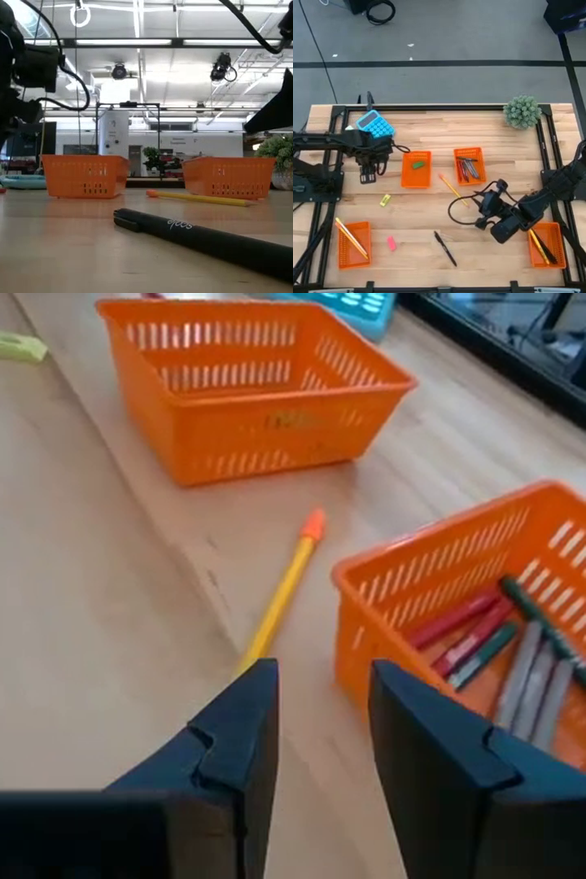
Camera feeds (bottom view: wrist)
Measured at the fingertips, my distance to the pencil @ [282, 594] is 12.9cm.
